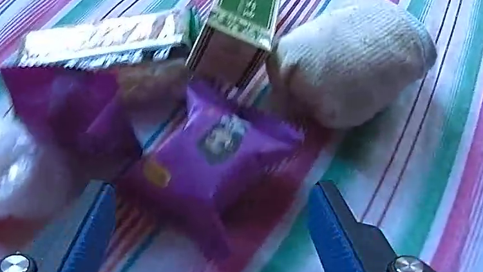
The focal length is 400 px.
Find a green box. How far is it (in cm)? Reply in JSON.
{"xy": [242, 19], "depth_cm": 17.5}
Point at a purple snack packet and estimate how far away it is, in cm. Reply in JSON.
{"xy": [213, 160], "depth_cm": 14.9}
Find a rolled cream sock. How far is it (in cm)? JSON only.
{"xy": [355, 60], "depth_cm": 15.7}
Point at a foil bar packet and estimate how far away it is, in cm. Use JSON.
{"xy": [104, 41], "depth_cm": 20.2}
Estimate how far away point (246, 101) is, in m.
0.20
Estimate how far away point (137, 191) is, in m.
0.17
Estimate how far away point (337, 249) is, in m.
0.09
